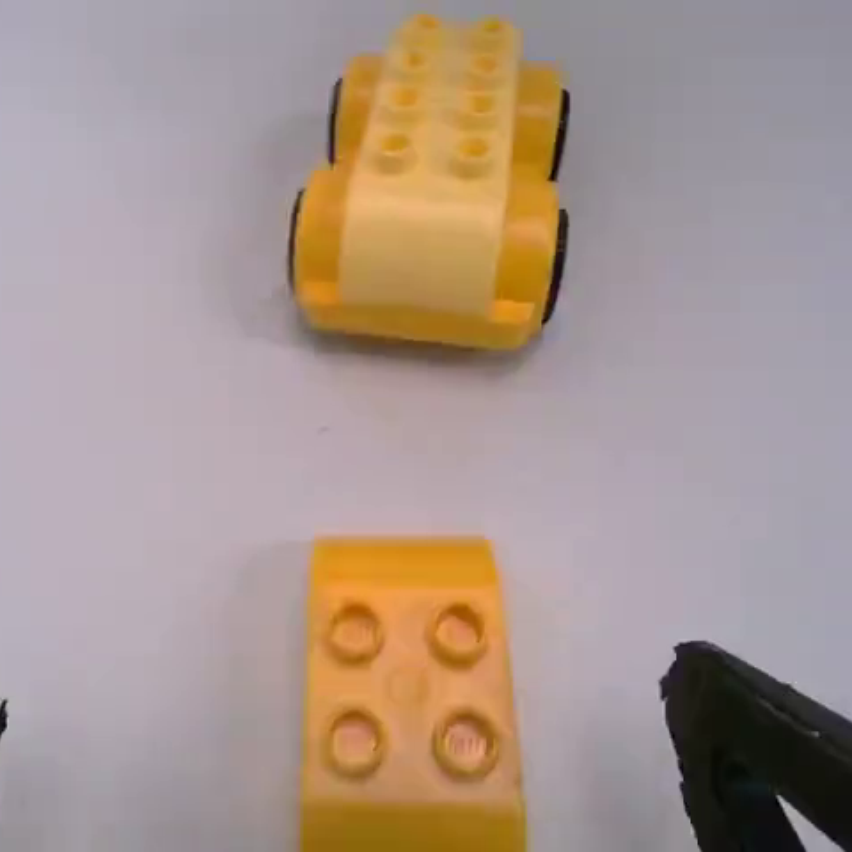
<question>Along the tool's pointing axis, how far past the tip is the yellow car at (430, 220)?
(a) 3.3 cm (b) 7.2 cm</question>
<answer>b</answer>
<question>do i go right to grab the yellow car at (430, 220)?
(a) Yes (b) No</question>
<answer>a</answer>
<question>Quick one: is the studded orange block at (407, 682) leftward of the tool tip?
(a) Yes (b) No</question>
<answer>b</answer>
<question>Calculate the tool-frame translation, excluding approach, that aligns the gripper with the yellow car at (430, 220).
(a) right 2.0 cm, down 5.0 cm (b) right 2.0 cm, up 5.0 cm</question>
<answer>b</answer>
